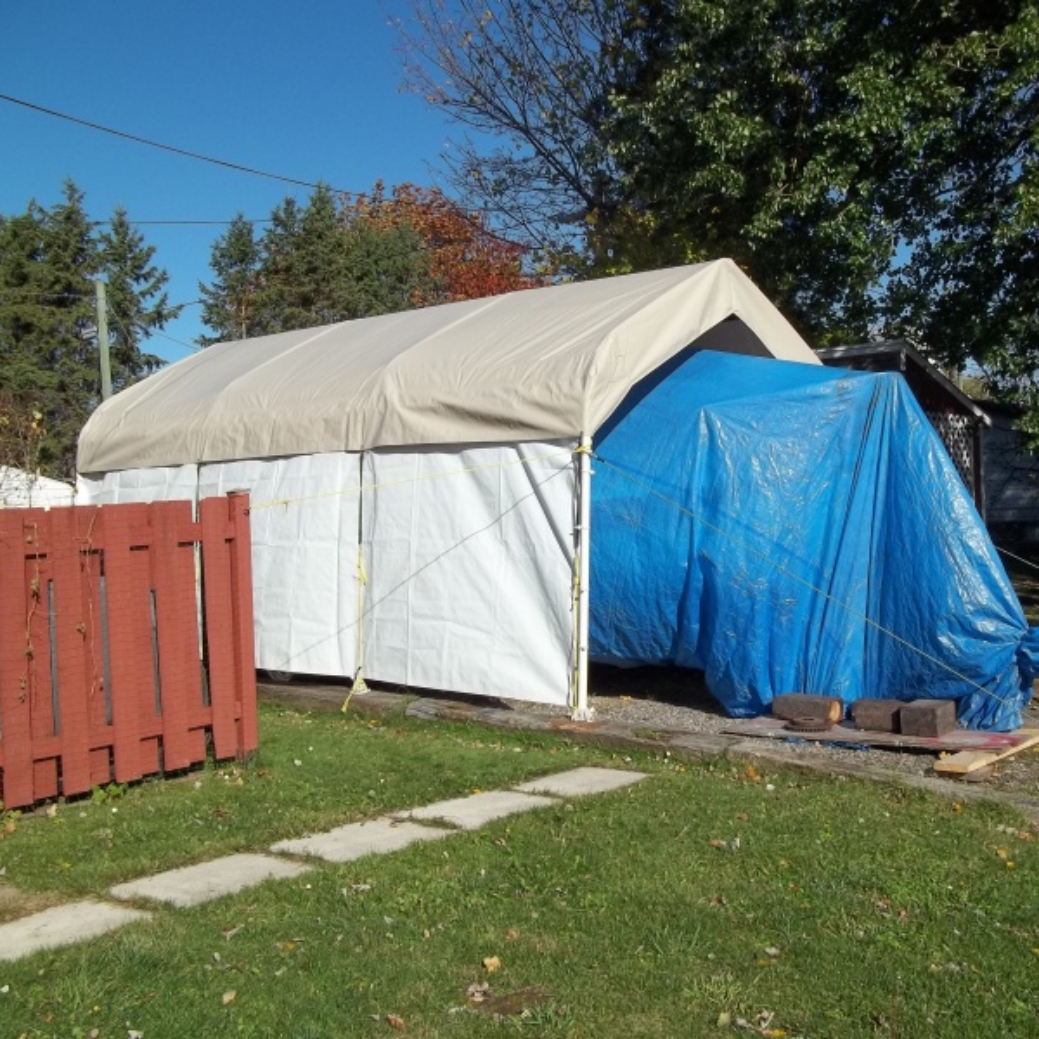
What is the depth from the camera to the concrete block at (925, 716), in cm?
689.6
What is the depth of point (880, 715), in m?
6.949
